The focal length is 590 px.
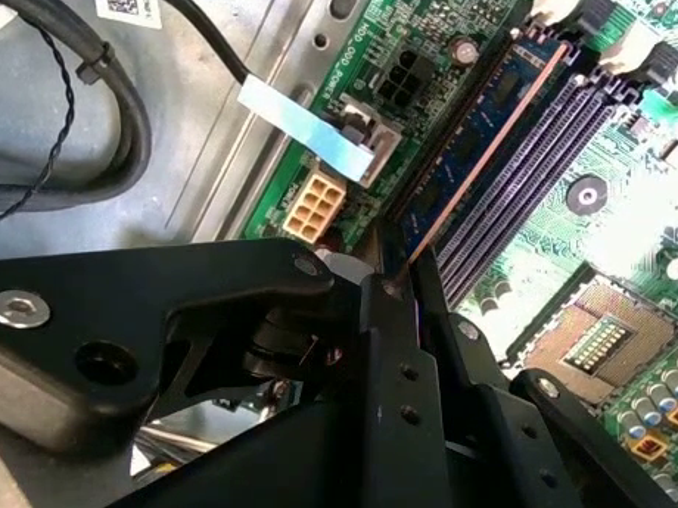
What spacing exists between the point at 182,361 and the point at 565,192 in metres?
0.120

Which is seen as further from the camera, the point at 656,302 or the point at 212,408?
the point at 212,408

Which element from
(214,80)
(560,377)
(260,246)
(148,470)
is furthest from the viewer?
(148,470)

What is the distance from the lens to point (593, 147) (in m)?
0.159

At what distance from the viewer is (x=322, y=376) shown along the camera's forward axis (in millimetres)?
110

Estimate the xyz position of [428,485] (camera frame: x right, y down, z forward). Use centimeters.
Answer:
(1.1, 2.8, 6.9)

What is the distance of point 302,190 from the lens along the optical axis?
157 mm

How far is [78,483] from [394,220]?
0.111 meters

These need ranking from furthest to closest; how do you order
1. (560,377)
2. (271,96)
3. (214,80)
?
1. (560,377)
2. (214,80)
3. (271,96)

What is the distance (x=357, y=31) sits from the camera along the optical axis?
14.9 cm

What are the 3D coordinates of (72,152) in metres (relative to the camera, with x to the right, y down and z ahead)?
(-0.081, -0.031, 0.182)

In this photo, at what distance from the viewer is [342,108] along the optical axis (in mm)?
153

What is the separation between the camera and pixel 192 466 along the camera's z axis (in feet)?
0.224

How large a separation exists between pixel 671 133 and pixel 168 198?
0.149m

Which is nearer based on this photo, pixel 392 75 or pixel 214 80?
pixel 392 75

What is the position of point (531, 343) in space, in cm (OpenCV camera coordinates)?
(6.3, 3.0, 18.7)

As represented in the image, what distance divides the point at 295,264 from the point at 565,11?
8.1 cm

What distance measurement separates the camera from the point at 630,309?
180 mm

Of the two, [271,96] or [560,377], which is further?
[560,377]

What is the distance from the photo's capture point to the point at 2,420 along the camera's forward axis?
0.066 meters

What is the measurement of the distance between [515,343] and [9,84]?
172 millimetres

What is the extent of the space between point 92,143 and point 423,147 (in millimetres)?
100

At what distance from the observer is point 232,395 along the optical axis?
0.106 metres
